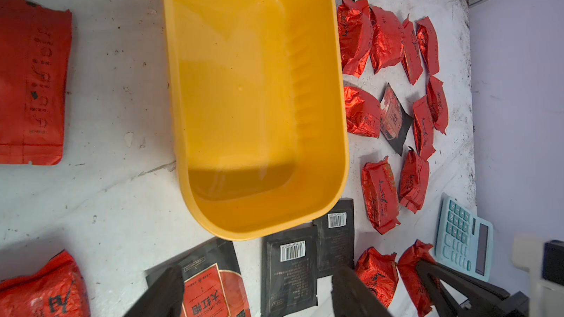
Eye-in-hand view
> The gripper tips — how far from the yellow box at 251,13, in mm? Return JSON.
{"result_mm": 248}
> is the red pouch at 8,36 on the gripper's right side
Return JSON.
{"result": false}
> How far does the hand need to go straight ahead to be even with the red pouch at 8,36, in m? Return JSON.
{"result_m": 0.098}
